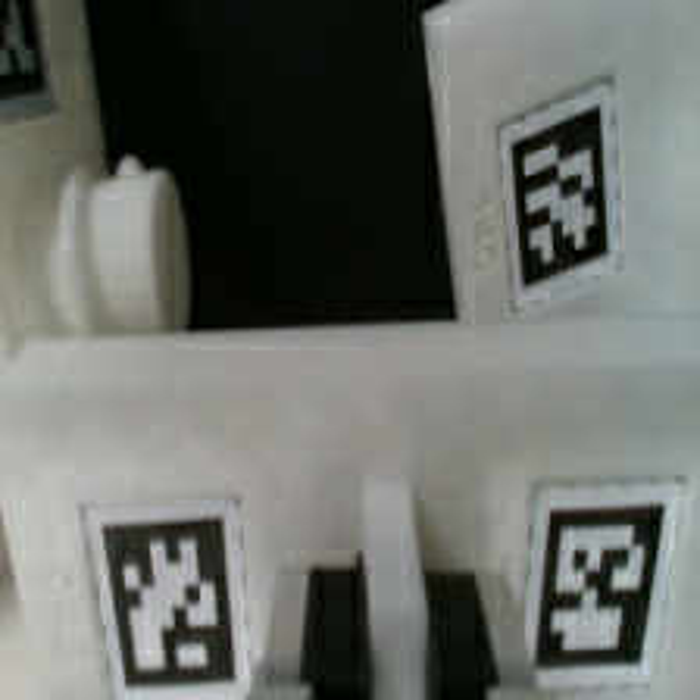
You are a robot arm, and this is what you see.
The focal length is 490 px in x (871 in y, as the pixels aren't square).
- What's the depth of the round white knob at column 120, row 245 in this frame?
- Its depth is about 0.091 meters.
- How far away does the spot at column 567, row 54 sit from the point where this was shot?
- Estimated at 0.108 meters.
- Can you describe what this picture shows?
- A gripper with dark pads holds a thin upright tab on a white panel bearing black and white marker tags, with a round white knob and another tagged white panel behind it against a dark opening.
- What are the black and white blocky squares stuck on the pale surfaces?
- Fiducial marker tags
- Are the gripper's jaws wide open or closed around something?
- Closed around a thin white tab
